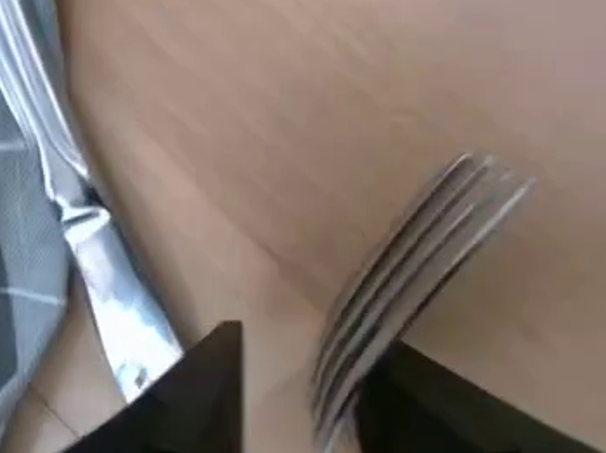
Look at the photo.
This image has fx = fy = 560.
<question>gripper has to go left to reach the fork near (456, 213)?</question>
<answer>no</answer>
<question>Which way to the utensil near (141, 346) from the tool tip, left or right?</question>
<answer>left</answer>
